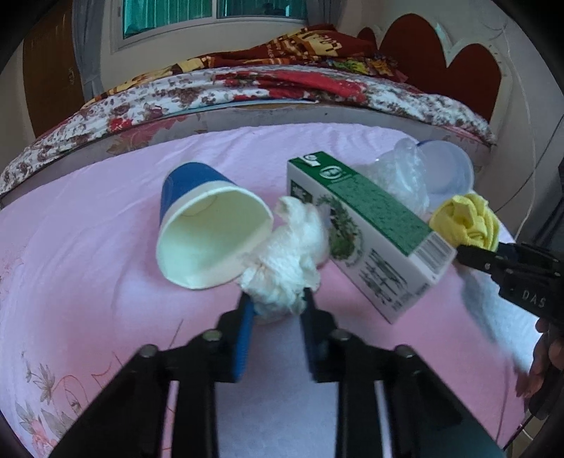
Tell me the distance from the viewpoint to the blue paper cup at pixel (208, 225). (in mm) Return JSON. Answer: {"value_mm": 169}
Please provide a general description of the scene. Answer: Several items, including a cup lying on its side, a crumpled white wad, a green and white box and a translucent plastic item, rest on a pale pink surface with a floral pattern. Dark gripper fingers extend from the bottom edge, and another dark gripper near a person's hand at the right is close to a crumpled yellow item. Patterned fabrics and a window with teal curtains appear in the background.
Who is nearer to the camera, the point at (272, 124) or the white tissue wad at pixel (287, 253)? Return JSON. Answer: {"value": "white tissue wad at pixel (287, 253)"}
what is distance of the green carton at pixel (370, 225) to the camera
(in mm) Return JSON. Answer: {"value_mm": 110}
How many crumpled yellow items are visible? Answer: One.
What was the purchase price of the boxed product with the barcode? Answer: The photo does not show this.
